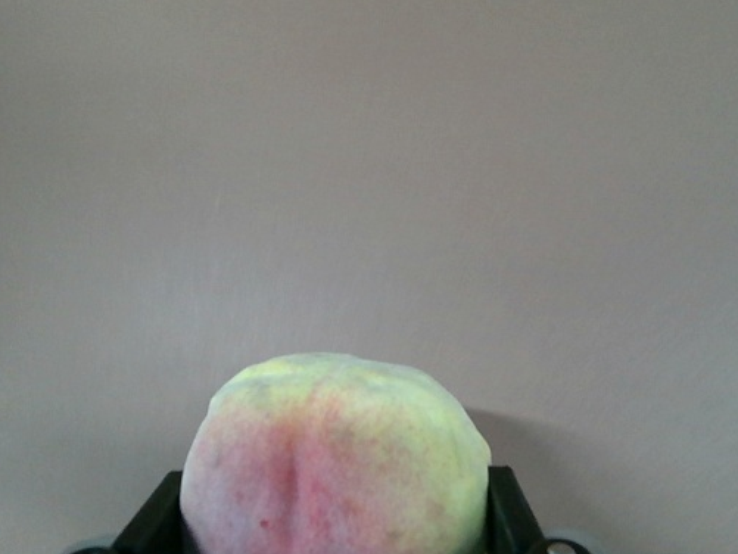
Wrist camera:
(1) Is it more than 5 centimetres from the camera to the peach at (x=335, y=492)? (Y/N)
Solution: Y
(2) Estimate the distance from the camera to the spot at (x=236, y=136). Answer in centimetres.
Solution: 27.1 centimetres
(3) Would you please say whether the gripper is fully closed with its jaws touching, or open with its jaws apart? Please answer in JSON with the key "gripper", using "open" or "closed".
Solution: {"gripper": "open"}
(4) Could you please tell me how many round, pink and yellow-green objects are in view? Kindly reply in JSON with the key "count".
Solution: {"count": 1}
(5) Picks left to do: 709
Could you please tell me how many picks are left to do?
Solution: There are 709 picks left to do.
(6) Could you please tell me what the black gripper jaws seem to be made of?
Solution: The black jaws seem to be made of plastic.
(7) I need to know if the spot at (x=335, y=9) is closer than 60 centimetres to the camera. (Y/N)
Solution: Y
